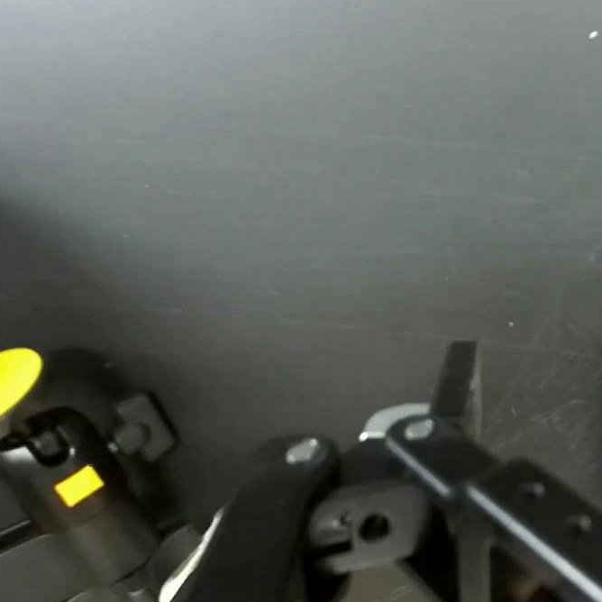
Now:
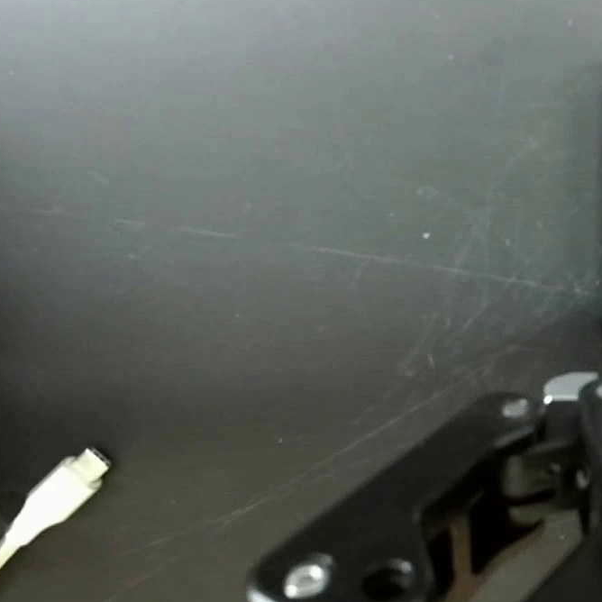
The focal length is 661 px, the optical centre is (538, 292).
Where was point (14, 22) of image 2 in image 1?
[211, 185]
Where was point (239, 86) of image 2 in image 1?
[374, 224]
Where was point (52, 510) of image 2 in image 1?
hidden
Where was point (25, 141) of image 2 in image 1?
[215, 267]
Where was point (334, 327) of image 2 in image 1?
hidden
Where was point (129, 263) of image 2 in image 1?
[289, 349]
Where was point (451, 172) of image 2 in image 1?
[530, 279]
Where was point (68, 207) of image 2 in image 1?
[245, 311]
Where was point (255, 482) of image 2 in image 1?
hidden
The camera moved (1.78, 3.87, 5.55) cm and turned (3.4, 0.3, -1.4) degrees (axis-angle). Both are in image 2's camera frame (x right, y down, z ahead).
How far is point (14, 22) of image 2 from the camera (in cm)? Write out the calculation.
Match in image 1: (211, 185)
Lens distortion: small
Corrected for the turn = (211, 185) rotated by (-3.4, -0.3, 1.4) degrees = (212, 217)
Parallax in x = 212 - 14 = 198 px
Pixels from centre = 212 - 538 = -326 px
Depth = (focal length * move right - pixels from centre * move ahead) / parallax = (661 * 1.78 - (-326) * 5.55) / 198 = (1176.58 - (-1809.3)) / 198 = 2985.88 / 198 = 15.1 cm
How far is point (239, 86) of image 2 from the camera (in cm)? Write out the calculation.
Match in image 1: (374, 224)
Lens distortion: small
Corrected for the turn = (374, 224) rotated by (-3.4, -0.3, 1.4) degrees = (372, 259)
Parallax in y = 259 - 86 = 173 px
Pixels from centre = 259 - 292 = -33 px
Depth = (focal length * move down - pixels from centre * move ahead) / parallax = (661 * 3.87 - (-33) * 5.55) / 173 = (2558.07 - (-183.15)) / 173 = 2741.22 / 173 = 15.8 cm
